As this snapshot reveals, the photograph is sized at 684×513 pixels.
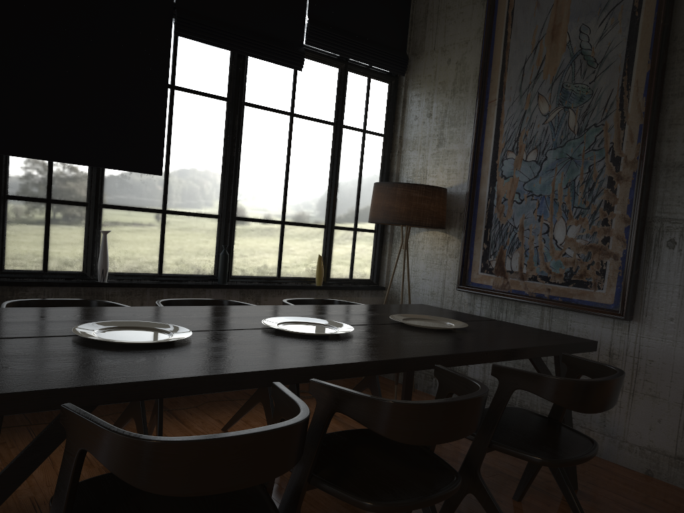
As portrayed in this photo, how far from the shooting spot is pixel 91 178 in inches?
181

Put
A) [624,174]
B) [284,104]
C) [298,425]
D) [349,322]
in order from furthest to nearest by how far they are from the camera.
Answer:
[284,104] → [624,174] → [349,322] → [298,425]

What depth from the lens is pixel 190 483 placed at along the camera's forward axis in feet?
5.25

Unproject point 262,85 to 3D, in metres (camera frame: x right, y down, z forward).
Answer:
(-0.73, -1.75, 5.44)

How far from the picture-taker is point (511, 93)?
526cm

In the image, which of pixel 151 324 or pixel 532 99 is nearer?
pixel 151 324

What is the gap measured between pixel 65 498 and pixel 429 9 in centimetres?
585

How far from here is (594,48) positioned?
4654 mm

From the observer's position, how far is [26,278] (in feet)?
14.4

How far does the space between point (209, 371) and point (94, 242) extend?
2.88 meters

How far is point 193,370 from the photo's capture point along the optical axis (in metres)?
2.24

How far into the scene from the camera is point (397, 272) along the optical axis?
6441 millimetres

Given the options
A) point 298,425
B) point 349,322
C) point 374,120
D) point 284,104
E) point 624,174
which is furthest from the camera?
point 374,120

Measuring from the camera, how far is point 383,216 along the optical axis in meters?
5.49

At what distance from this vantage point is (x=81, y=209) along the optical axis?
4.60 m

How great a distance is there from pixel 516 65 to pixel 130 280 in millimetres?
3802

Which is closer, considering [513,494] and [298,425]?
[298,425]

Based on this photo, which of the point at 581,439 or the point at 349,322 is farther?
the point at 349,322

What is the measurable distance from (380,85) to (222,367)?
471 centimetres

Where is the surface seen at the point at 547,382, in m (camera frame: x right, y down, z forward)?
(0.96, 0.50, 2.77)

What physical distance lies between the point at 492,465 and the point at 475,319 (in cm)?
106

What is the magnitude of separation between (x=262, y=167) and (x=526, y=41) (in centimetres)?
259

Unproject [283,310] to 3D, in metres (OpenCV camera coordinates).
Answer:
(-0.40, 0.24, 4.02)
